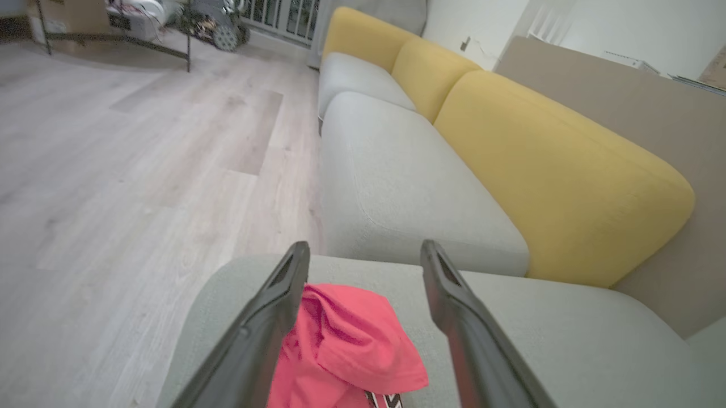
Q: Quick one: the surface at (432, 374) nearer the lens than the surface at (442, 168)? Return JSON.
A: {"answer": true}
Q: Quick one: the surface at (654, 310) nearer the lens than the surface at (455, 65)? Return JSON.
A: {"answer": true}
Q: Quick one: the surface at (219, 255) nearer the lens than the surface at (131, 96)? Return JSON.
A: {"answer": true}
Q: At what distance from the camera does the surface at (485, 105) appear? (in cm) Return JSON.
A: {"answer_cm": 123.0}
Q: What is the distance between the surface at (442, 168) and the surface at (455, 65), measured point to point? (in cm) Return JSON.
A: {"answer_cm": 87.3}
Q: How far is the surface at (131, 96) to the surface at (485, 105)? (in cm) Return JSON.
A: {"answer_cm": 172.7}
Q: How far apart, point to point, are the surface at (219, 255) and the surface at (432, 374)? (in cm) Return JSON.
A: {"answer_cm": 71.8}
